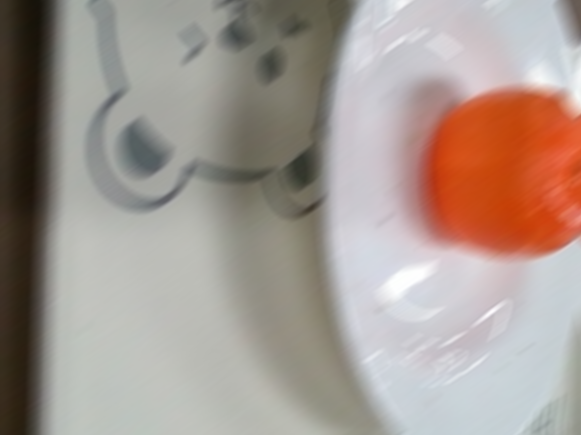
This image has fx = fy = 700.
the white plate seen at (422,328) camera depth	30.9 cm
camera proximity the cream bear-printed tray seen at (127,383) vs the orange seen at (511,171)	the cream bear-printed tray
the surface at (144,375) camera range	20.7 cm
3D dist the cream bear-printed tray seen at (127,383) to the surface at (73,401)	1.8 cm
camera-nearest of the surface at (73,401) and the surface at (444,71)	the surface at (73,401)
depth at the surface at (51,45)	18.3 cm
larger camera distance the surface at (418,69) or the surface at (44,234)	the surface at (418,69)
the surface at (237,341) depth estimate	23.6 cm
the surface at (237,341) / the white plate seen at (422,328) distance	10.5 cm
